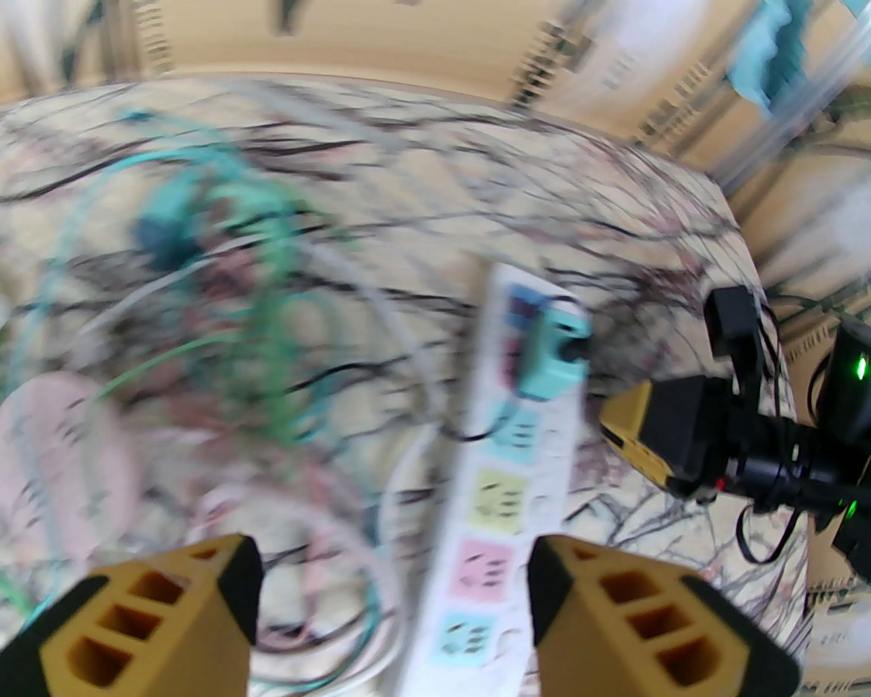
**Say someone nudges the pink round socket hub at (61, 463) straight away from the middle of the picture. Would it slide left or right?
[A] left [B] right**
A

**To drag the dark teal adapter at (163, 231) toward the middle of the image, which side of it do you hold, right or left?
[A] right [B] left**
A

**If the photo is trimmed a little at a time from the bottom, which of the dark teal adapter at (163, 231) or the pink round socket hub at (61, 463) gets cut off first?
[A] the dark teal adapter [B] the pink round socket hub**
B

